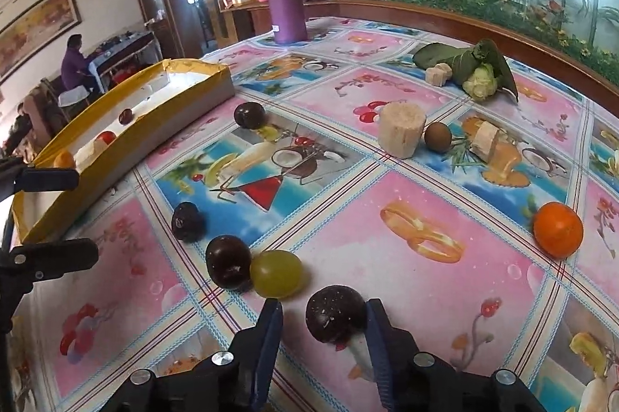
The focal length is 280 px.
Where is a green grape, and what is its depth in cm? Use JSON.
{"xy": [276, 273], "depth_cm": 12.4}
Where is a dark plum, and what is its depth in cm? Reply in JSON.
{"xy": [228, 262], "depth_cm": 12.6}
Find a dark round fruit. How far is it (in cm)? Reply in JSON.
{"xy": [335, 314], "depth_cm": 11.0}
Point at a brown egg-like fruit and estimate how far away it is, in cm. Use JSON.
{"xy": [437, 136], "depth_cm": 17.9}
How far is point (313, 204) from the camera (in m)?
0.171
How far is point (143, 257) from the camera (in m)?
0.159
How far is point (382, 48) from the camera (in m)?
0.361
